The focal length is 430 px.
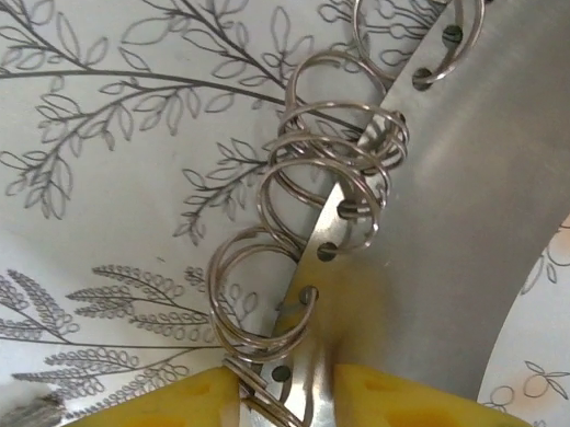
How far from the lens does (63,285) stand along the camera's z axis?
0.085 meters

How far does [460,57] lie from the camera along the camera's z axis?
0.086 meters

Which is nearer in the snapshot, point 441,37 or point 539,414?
point 441,37

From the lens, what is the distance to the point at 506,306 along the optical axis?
99mm

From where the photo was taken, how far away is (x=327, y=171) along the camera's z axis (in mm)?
87

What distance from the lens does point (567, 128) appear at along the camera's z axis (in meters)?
0.092

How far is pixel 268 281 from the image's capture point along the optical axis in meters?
0.091

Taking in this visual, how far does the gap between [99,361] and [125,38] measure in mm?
65

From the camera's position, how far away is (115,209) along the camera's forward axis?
0.084m

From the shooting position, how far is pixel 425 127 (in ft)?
0.286

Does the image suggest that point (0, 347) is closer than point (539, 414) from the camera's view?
Yes

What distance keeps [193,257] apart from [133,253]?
12 millimetres

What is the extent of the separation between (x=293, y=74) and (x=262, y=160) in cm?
1.7

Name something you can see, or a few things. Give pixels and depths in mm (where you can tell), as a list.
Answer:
- grey strap (499, 159): 91 mm
- keyring (329, 181)

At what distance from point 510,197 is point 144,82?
7.9 cm

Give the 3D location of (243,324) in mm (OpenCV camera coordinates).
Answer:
(-9, 24, 92)

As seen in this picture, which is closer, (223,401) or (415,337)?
(223,401)

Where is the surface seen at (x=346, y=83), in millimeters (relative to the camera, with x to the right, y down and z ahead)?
(12, -25, 84)
